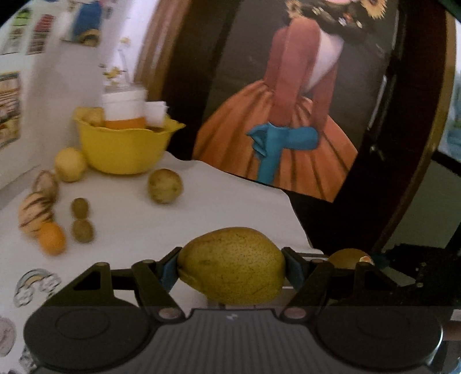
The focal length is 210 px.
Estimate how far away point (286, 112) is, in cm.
65.8
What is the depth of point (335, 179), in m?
0.788
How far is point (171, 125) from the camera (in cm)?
40.3
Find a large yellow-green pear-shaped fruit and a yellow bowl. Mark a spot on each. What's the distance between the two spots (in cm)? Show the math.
Large yellow-green pear-shaped fruit: at (234, 265), depth ≈ 11.1 cm
Yellow bowl: at (132, 151), depth ≈ 30.9 cm
Difference in the image plane ≈ 19.7 cm
Depth difference = 30.9 - 11.1 = 19.8 cm
Distance = √(difference in the image plane² + depth difference²) = √(19.7² + 19.8²) = 27.9 cm
